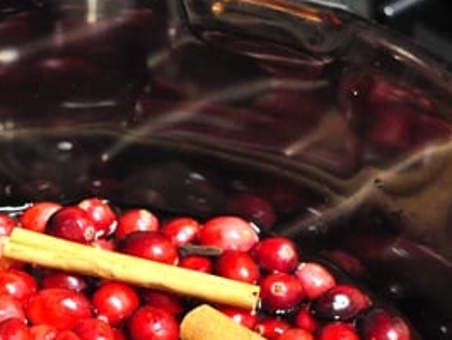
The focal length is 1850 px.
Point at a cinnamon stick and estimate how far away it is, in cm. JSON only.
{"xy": [127, 269], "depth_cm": 52.2}
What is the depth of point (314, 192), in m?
0.547
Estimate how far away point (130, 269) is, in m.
0.522
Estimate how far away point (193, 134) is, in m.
0.556
